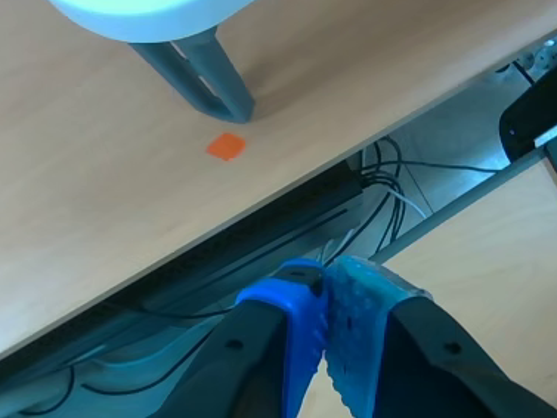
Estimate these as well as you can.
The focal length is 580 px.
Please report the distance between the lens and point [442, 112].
about 1033 millimetres

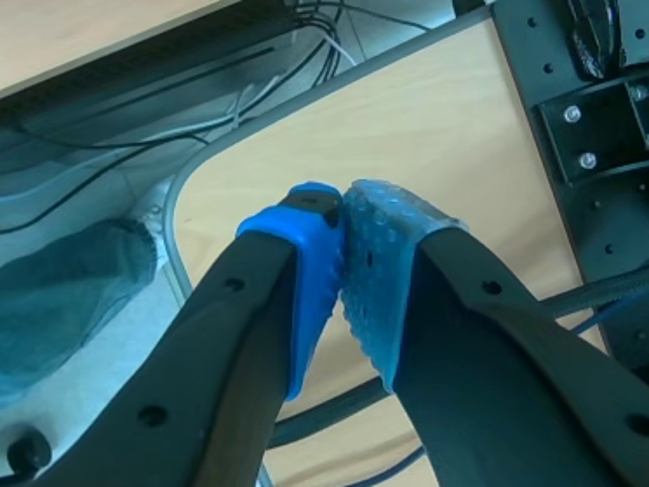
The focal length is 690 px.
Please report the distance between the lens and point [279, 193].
about 435 millimetres

